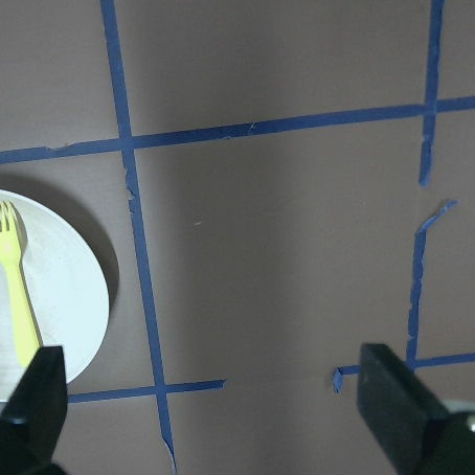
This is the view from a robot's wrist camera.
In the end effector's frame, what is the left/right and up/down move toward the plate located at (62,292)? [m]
Left 0.117 metres, down 0.064 metres

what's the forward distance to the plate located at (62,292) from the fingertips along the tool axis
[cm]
Around 26.1 centimetres

